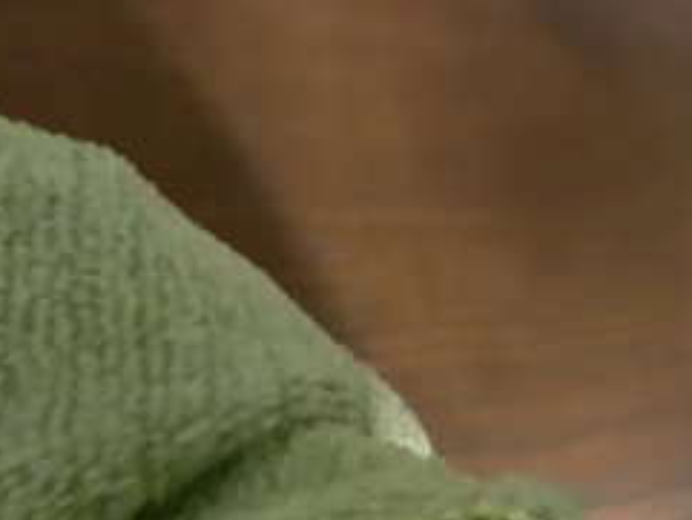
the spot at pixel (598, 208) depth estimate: 34.7 cm
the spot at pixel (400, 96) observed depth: 29.1 cm
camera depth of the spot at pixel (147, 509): 10.6 cm
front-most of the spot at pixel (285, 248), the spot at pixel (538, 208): the spot at pixel (285, 248)
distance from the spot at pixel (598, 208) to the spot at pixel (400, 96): 10.1 cm
